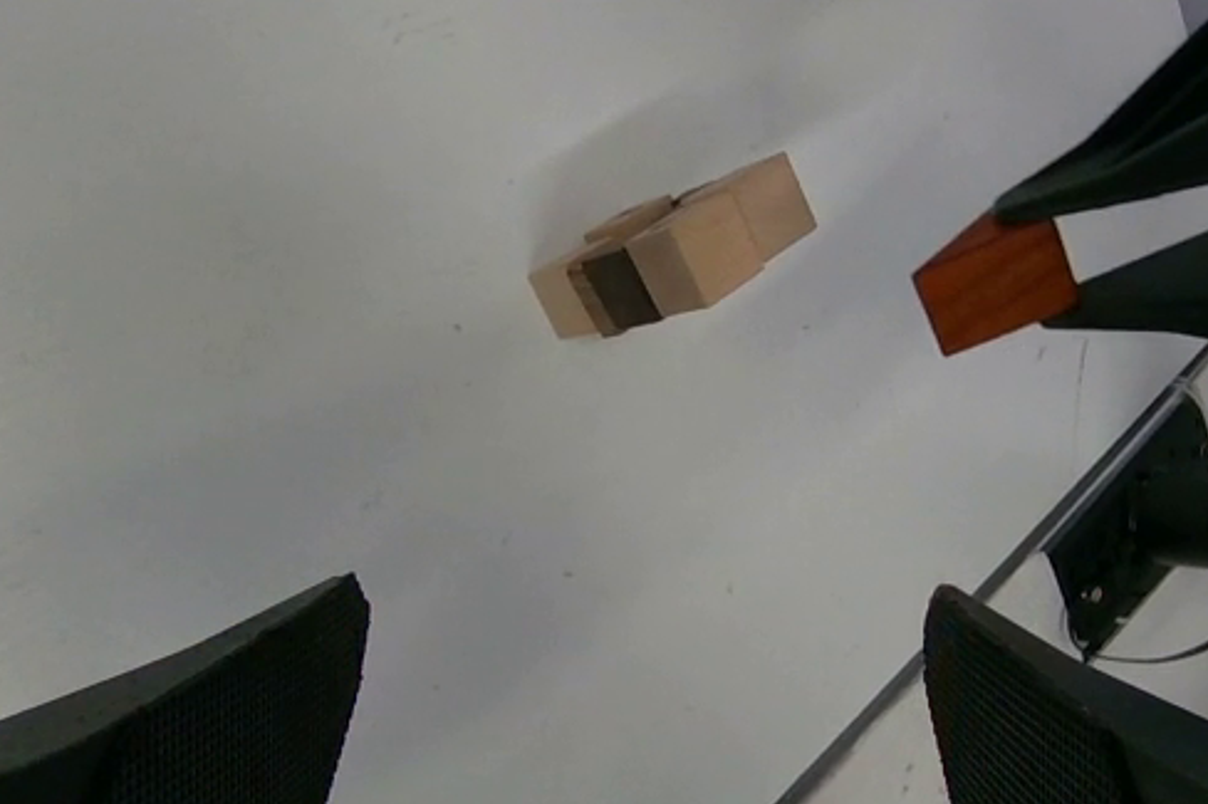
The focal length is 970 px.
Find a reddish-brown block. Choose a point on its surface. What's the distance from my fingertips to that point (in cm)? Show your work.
Where the fingertips would meet: pixel (638, 598), depth ~ 14.9 cm
Reddish-brown block: pixel (996, 283), depth ~ 27.9 cm
Forward = object depth - fingertip depth = 27.9 - 14.9 = 13.0 cm
Right of the fingertips ~ 9.8 cm
Down from the fingertips ~ -7.5 cm
Total distance = sqrt(forward**2 + right**2 + down**2) = sqrt(13.0**2 + 9.8**2 + (-7.5)**2) = 17.9 cm
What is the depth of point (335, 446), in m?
0.357
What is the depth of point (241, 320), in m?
0.337
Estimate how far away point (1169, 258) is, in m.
0.273
